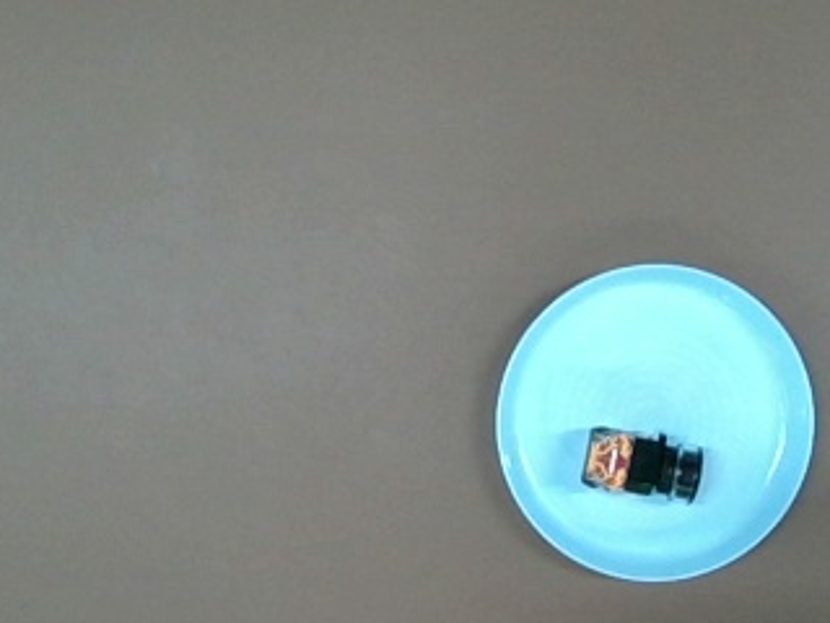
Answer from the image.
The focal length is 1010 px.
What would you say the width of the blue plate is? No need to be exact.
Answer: Something like 7in.
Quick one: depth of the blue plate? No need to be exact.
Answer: Around 24in.
